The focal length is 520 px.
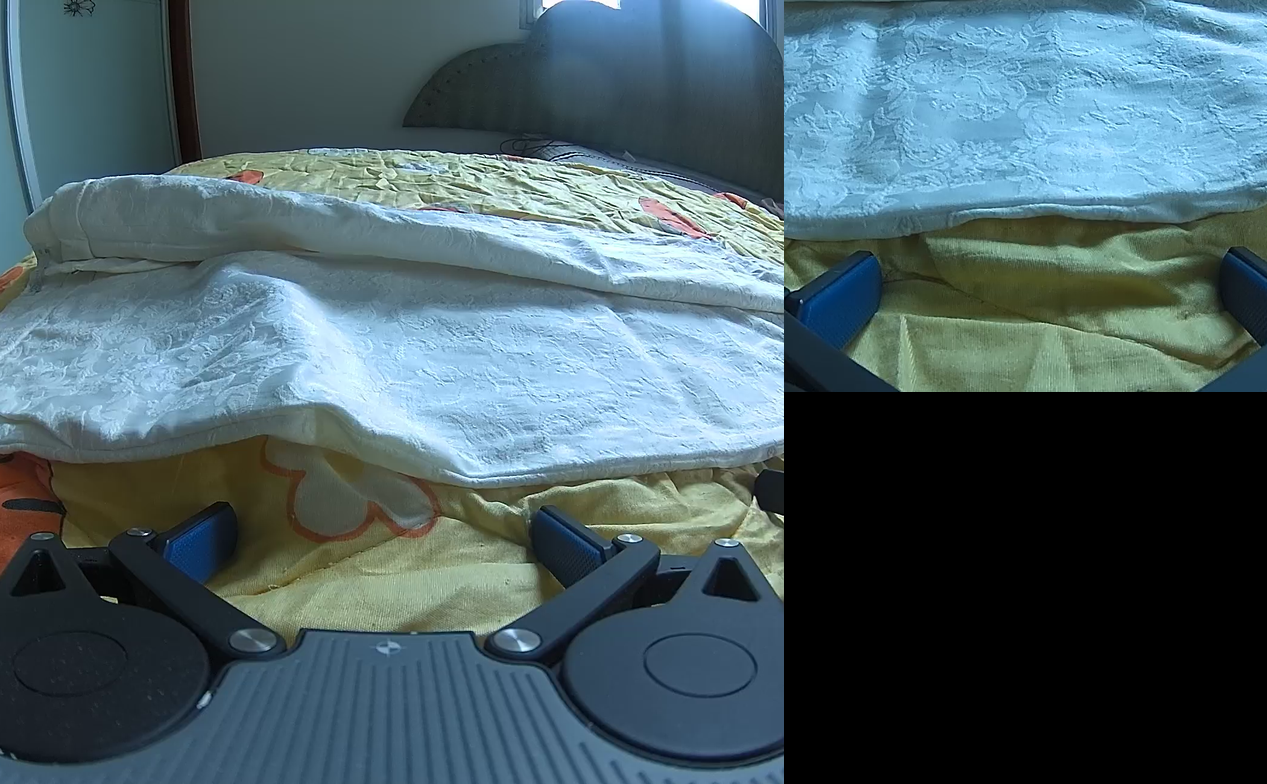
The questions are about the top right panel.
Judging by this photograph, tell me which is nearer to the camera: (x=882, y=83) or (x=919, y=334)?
(x=919, y=334)

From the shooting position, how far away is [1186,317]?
5.23 inches

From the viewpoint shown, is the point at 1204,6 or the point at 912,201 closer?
the point at 912,201

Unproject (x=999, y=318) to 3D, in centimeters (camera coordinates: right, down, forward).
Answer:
(-0.7, 3.3, 13.9)

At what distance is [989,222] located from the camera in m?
0.15

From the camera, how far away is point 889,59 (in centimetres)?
20.8

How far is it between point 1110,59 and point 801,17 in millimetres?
152

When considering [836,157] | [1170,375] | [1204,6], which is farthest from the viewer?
[1204,6]

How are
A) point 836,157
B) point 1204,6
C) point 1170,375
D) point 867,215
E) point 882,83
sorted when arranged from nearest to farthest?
point 1170,375 → point 867,215 → point 836,157 → point 882,83 → point 1204,6

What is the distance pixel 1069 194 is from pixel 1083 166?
0.049 feet

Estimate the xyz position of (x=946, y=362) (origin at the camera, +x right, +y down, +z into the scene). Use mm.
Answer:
(-20, 43, 128)

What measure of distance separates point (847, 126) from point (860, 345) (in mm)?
82

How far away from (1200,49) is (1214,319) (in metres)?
0.12

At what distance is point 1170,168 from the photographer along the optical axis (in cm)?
15.6

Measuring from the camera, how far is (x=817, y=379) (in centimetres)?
6.5

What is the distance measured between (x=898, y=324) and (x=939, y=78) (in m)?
0.10

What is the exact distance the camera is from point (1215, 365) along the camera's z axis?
124mm

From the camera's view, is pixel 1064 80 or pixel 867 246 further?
pixel 1064 80

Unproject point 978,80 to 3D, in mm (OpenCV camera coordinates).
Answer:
(-18, -43, 194)

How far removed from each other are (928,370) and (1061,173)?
68mm

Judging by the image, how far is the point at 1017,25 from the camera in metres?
0.22

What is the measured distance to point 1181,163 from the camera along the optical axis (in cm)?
15.7

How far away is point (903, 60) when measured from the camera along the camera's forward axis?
206mm
